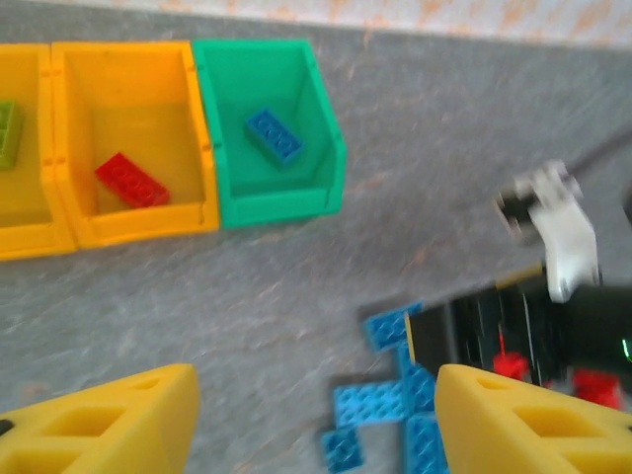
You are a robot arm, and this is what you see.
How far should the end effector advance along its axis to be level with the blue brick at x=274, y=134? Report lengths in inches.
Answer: 14.2 inches
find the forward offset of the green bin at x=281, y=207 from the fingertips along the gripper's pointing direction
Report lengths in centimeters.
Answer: 28.0 centimeters
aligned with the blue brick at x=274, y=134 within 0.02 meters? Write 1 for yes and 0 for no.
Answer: 0
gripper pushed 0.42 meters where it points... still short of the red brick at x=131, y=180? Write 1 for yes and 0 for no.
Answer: 0
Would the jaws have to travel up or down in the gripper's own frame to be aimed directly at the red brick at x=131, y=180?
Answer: down
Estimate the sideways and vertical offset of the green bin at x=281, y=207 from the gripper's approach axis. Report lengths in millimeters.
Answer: left: 34 millimeters and down: 65 millimeters
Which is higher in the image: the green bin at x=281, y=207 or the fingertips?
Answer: the green bin at x=281, y=207
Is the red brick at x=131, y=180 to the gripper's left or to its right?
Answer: left
